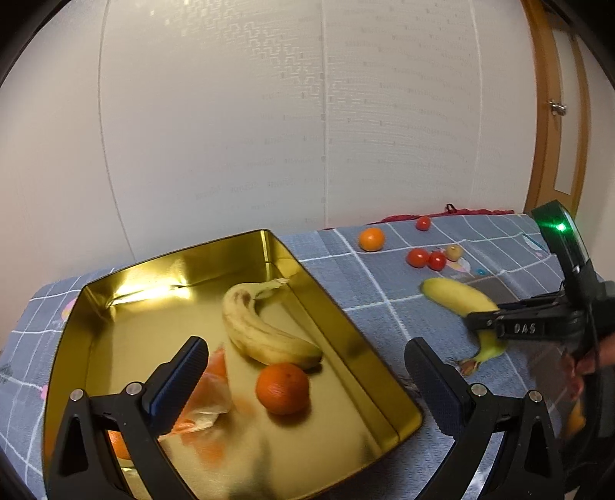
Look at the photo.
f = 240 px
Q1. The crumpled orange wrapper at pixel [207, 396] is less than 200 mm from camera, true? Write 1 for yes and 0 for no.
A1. 1

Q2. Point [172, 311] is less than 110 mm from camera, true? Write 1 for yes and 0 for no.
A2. 0

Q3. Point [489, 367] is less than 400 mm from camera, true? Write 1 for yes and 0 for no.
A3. 1

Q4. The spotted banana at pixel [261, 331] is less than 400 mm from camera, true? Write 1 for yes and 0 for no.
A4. 1

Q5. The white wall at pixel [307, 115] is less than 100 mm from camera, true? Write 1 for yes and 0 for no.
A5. 0

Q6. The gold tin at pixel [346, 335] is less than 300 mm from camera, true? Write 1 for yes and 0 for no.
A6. 1

